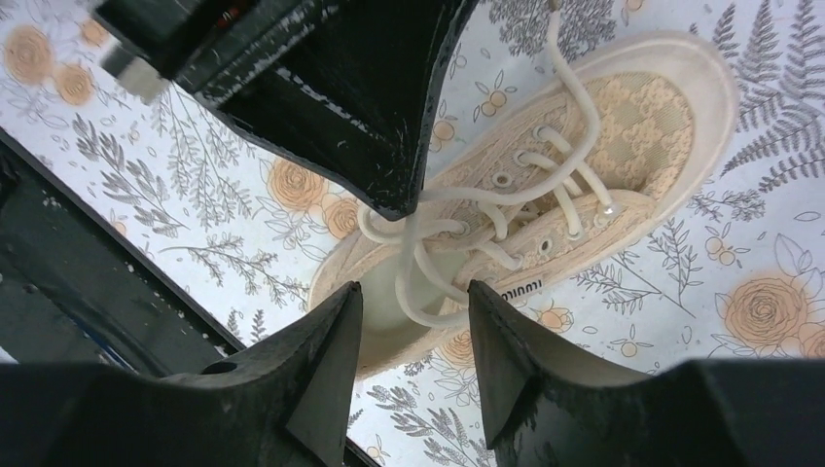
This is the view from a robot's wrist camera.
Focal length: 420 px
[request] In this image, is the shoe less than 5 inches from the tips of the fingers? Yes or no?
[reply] Yes.
